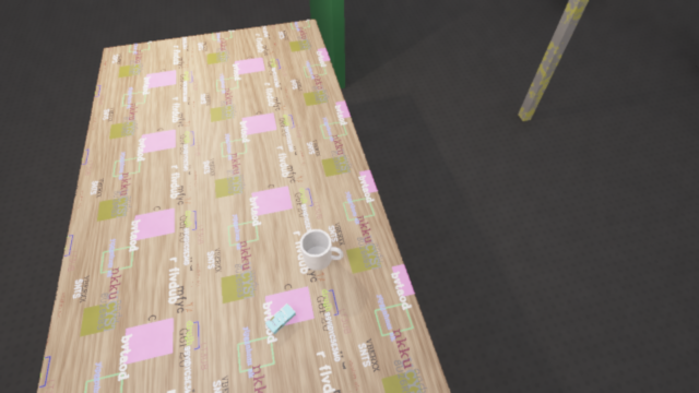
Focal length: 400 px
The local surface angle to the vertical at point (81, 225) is 90 degrees.
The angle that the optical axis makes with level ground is 54 degrees.
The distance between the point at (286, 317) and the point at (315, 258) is 149 mm.
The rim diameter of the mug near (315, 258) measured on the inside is 67 mm.
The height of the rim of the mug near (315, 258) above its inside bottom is 75 mm.
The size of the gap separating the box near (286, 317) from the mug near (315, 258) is 108 mm.
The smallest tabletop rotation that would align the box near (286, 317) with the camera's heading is 45 degrees.
